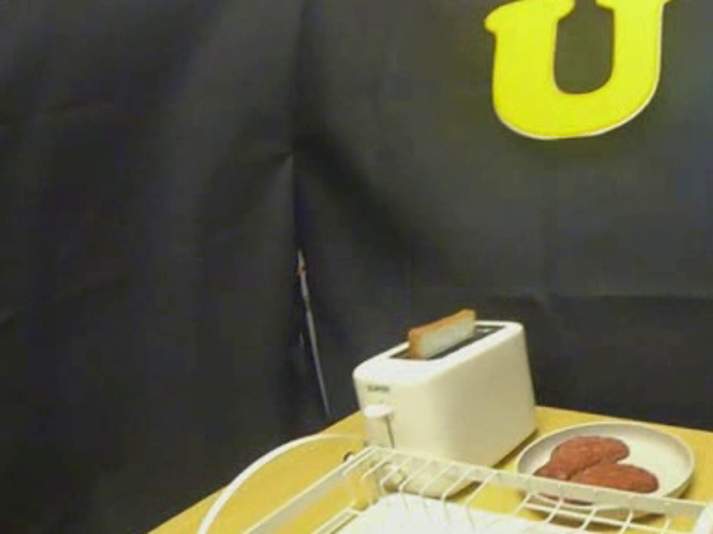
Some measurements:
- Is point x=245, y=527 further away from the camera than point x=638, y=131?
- No
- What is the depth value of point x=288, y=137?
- Around 46.4 inches
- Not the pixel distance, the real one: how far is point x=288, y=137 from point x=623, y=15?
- Around 25.2 inches
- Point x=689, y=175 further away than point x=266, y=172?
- No
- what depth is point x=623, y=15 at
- Around 31.0 inches
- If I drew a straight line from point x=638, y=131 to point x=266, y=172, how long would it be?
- Around 26.3 inches
